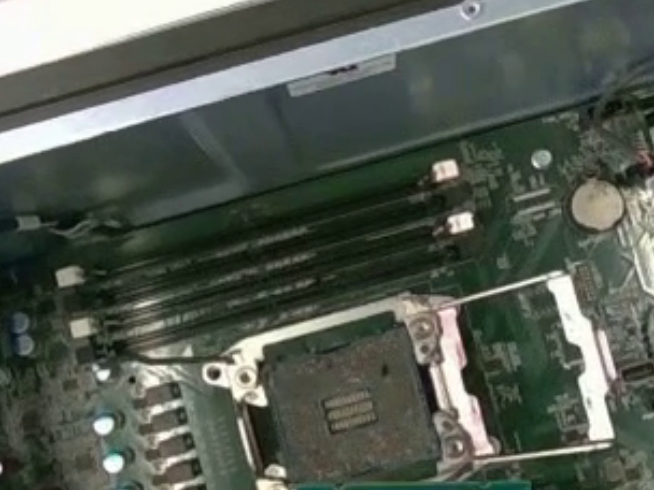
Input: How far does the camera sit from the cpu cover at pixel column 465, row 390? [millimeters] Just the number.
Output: 323
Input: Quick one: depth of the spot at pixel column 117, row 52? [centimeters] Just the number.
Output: 19.2
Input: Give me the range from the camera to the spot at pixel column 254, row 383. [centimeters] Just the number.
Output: 32.6
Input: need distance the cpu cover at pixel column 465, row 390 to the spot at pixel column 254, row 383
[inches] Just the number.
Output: 3.2
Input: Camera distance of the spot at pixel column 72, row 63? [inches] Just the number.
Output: 7.6
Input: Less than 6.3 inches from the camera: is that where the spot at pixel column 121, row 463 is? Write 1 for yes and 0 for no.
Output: 0
